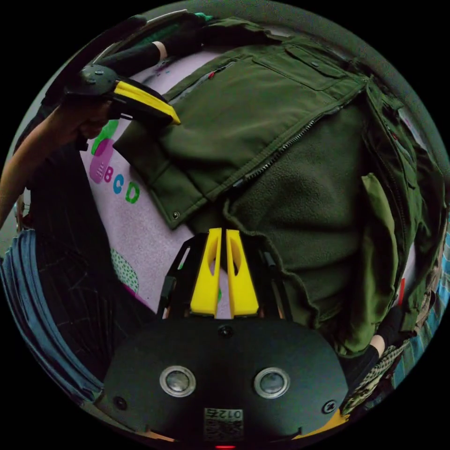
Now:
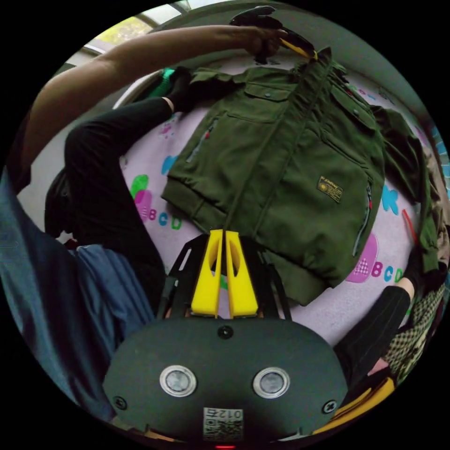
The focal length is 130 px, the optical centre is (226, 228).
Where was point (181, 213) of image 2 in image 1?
[139, 178]
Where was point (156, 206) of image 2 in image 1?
[114, 164]
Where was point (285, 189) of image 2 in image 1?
[315, 187]
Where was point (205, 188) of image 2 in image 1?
[180, 146]
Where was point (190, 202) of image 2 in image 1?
[152, 162]
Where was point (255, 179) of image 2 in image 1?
[271, 153]
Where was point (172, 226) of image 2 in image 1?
[127, 197]
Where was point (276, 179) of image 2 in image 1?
[306, 166]
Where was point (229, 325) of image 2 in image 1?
on the gripper
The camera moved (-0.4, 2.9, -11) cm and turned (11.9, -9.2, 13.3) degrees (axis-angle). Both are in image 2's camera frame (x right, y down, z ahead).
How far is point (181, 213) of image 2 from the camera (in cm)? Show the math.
Same point in image 1: (139, 178)
Lens distortion: too large to triangulate
Estimated depth ≈ 31.9 cm
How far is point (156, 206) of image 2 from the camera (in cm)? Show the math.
Same point in image 1: (114, 164)
Lens distortion: too large to triangulate
Estimated depth ≈ 35.1 cm
